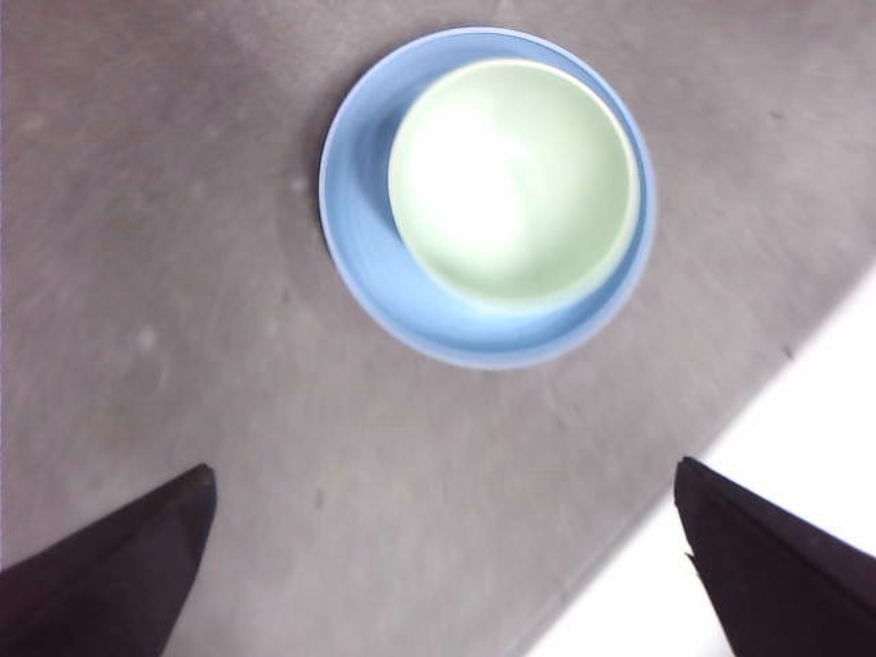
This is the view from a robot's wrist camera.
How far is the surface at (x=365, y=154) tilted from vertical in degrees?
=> about 61 degrees
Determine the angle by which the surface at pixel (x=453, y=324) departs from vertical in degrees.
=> about 70 degrees
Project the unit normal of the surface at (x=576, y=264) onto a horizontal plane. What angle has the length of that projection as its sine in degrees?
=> about 59 degrees
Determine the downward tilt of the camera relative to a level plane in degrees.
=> about 82 degrees
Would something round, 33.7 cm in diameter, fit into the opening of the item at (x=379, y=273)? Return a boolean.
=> false
